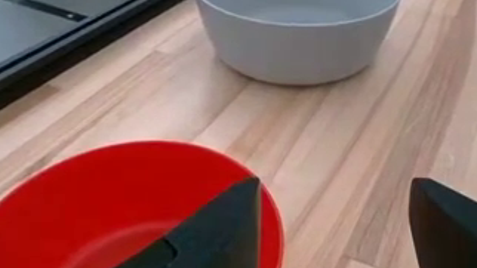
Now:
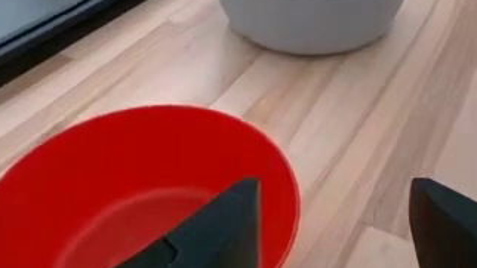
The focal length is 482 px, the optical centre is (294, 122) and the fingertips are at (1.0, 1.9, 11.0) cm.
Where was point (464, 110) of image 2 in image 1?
[446, 140]
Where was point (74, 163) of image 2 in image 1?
[60, 200]
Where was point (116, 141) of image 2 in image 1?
[100, 177]
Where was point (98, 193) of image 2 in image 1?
[83, 228]
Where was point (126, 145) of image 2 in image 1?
[111, 182]
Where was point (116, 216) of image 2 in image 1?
[100, 251]
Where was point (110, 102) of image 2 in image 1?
[97, 134]
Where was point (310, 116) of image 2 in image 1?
[296, 147]
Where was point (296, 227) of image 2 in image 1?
[281, 256]
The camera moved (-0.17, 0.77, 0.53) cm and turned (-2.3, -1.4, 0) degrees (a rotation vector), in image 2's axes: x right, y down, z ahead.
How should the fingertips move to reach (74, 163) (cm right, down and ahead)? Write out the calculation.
Same point in image 1: (60, 200)
Lens distortion: small
Corrected for the turn = (60, 200) rotated by (2.3, 1.4, 0) degrees = (76, 179)
Parallax in y = 179 - 163 = 16 px
Pixels from centre = 179 - 122 = 57 px
Depth = (focal length * move down - pixels from centre * move ahead) / parallax = (482 * 0.77 - 57 * 0.53) / 16 = (371.14 - 30.21) / 16 = 340.93 / 16 = 21.3 cm
Right of the camera = (x - centre x) * depth / focal length = (74 - 294) * 21.3 / 482 = -9.7 cm
Down from the camera = (y - centre y) * depth / focal length = (163 - 122) * 21.3 / 482 = 1.8 cm
From the fingertips = (right, down, depth) - fingertips = (-9.7, 1.8, 21.3) - (1.0, 1.9, 11.0) = (-10.7, -0.1, 10.3) cm
Between the fingers? no
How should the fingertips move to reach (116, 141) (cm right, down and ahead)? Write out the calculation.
Same point in image 1: (100, 177)
Lens distortion: small
Corrected for the turn = (100, 177) rotated by (2.3, 1.4, 0) degrees = (114, 157)
Parallax in y = 157 - 141 = 16 px
Pixels from centre = 157 - 122 = 35 px
Depth = (focal length * move down - pixels from centre * move ahead) / parallax = (482 * 0.77 - 35 * 0.53) / 16 = (371.14 - 18.55) / 16 = 352.59 / 16 = 22.0 cm
Right of the camera = (x - centre x) * depth / focal length = (116 - 294) * 22.0 / 482 = -8.1 cm
Down from the camera = (y - centre y) * depth / focal length = (141 - 122) * 22.0 / 482 = 0.9 cm
From the fingertips = (right, down, depth) - fingertips = (-8.1, 0.9, 22.0) - (1.0, 1.9, 11.0) = (-9.1, -1.0, 11.0) cm
Between the fingers? no
